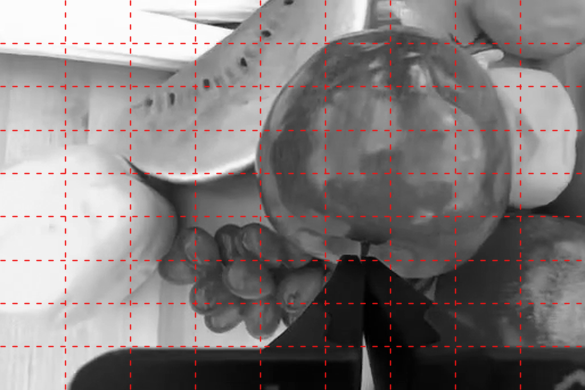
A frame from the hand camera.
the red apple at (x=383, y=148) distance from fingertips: 4 cm
